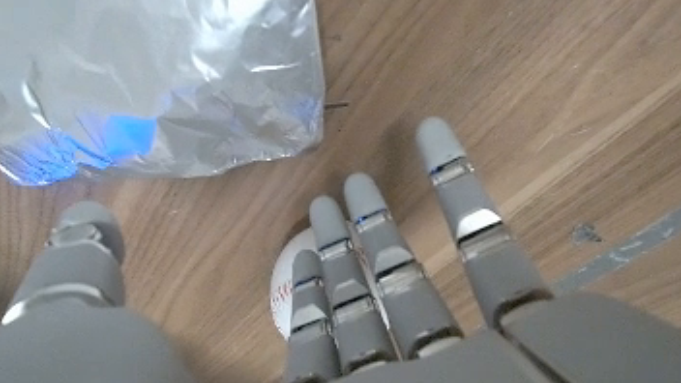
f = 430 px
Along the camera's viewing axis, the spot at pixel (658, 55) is 20.2 cm out.
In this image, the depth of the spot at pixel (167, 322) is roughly 31.9 cm.
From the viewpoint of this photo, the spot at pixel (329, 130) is 22.5 cm away.
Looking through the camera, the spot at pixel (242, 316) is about 31.2 cm away.
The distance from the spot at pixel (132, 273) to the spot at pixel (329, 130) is 17.4 cm.
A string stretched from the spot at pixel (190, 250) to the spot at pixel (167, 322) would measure 8.2 cm.
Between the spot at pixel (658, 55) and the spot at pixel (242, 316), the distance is 27.3 cm.
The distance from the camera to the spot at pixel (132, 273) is 28.9 cm.
